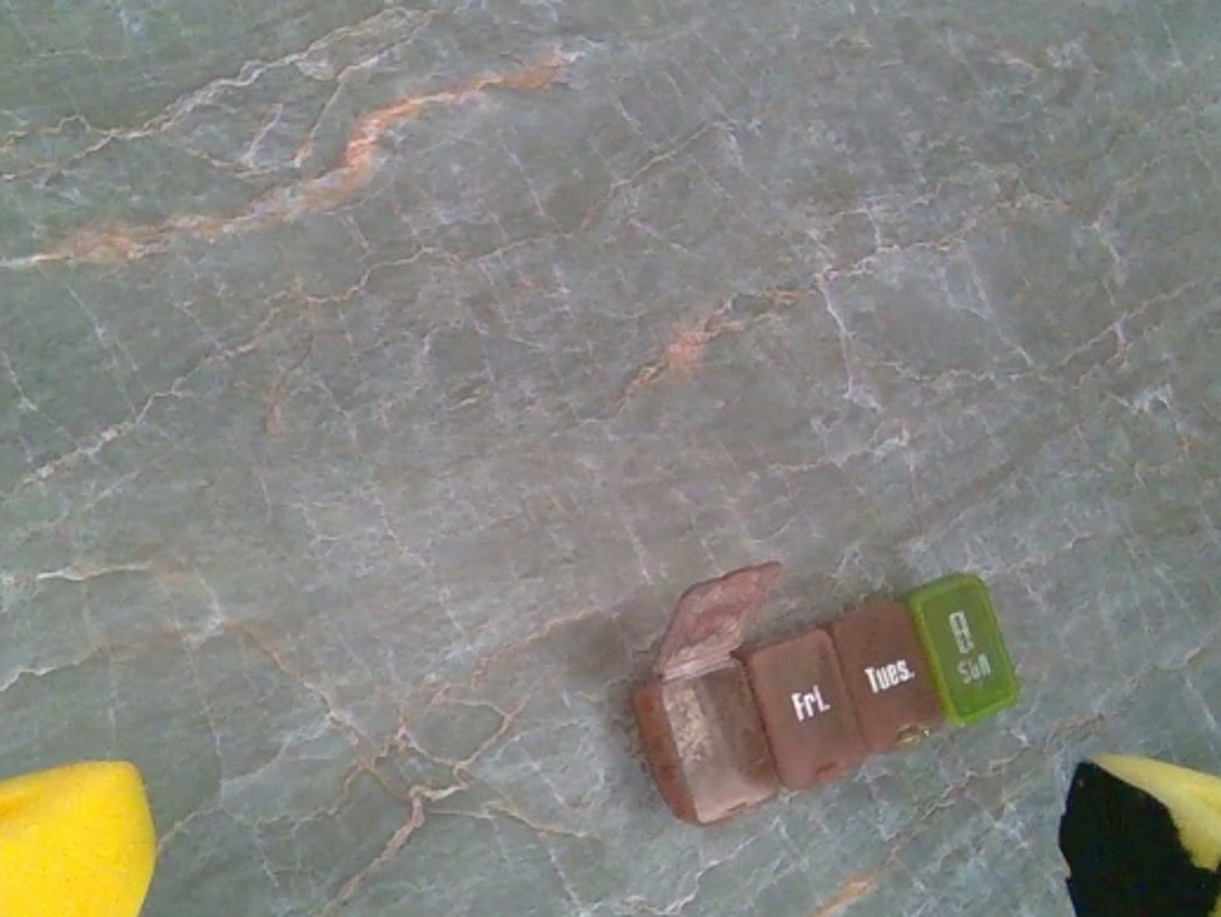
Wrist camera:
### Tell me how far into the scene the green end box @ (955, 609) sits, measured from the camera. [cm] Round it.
27 centimetres.

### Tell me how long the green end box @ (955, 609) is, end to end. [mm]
41 millimetres.

